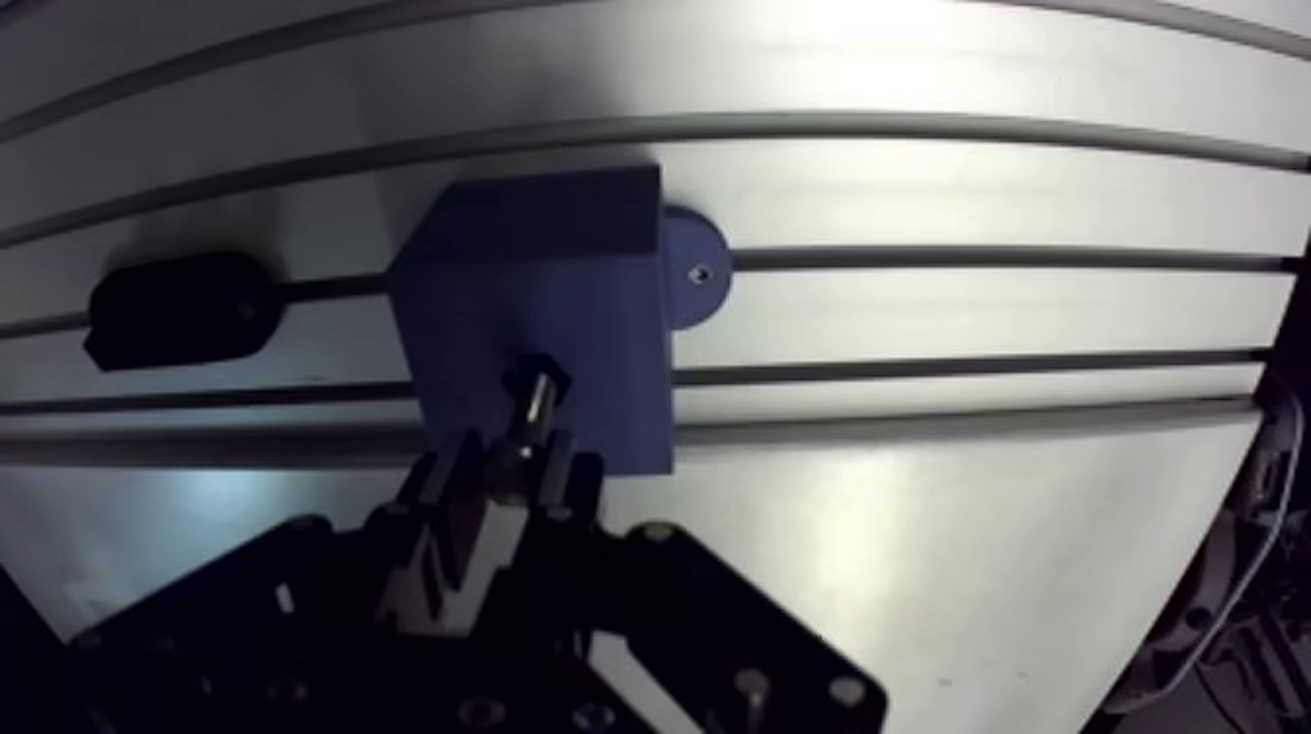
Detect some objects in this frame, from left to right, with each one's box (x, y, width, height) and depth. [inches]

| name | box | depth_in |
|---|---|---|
| black plastic part | [84, 252, 199, 119] | 10.3 |
| blue box | [386, 166, 287, 308] | 7.5 |

